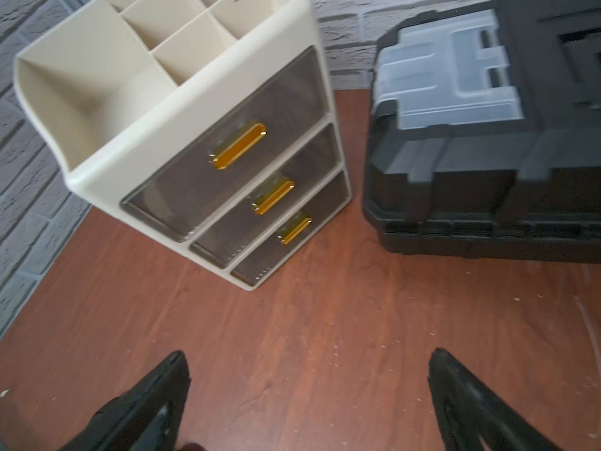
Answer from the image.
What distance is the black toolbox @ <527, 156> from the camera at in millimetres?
159
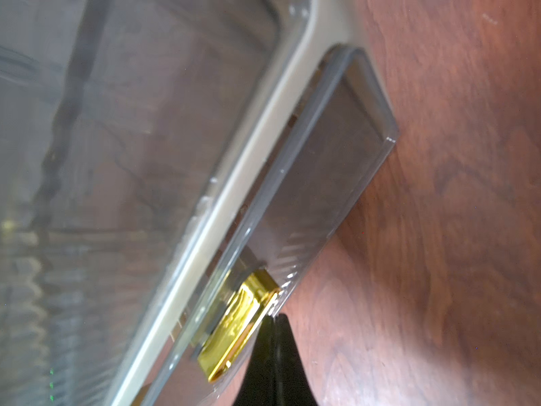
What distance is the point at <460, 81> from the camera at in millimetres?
101
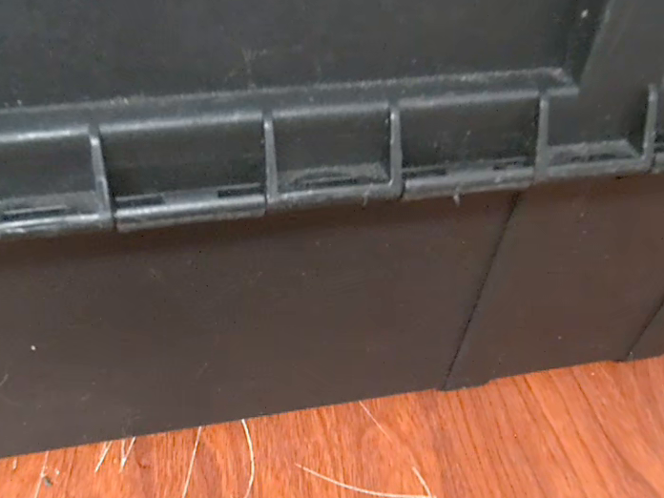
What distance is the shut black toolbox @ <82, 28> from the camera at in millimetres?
110
